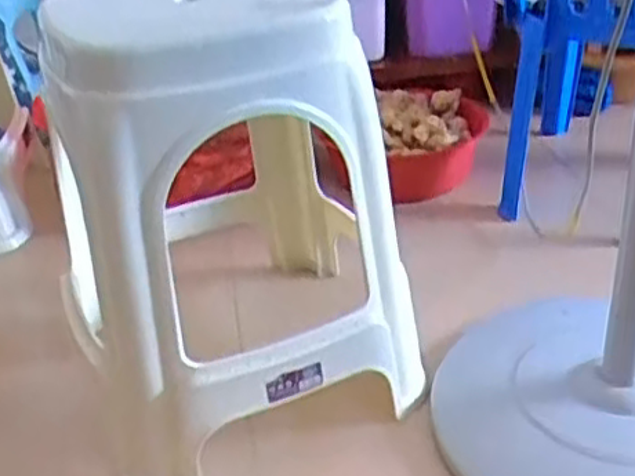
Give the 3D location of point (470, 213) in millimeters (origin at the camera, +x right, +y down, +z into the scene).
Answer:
(229, -37, 1219)

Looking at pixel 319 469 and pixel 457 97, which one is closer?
pixel 319 469

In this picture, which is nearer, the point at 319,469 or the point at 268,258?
the point at 319,469

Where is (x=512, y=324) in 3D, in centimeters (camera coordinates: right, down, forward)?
(24.6, 10.9, 102.3)

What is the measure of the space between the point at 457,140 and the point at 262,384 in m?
0.703

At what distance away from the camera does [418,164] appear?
1284 millimetres

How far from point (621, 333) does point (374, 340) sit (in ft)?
1.736

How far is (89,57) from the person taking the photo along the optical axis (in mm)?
677

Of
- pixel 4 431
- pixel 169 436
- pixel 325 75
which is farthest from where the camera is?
pixel 4 431

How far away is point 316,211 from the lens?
1078mm

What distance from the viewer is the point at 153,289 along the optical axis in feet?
2.442

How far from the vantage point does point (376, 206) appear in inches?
31.98

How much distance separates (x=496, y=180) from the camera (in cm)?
157.1

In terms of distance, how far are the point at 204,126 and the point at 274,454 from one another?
36.7 cm

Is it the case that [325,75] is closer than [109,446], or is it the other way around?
[325,75]

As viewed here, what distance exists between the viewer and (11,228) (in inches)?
52.53

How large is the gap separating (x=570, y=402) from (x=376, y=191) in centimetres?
29.7

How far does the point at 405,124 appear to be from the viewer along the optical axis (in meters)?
1.354

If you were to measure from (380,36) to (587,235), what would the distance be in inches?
25.25

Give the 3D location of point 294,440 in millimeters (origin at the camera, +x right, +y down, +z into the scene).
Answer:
(-24, 216, 876)

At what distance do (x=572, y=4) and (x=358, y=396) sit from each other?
1.913 ft

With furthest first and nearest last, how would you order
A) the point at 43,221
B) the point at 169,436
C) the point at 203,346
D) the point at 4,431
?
the point at 43,221 > the point at 203,346 > the point at 4,431 > the point at 169,436

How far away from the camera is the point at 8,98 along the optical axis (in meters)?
1.480
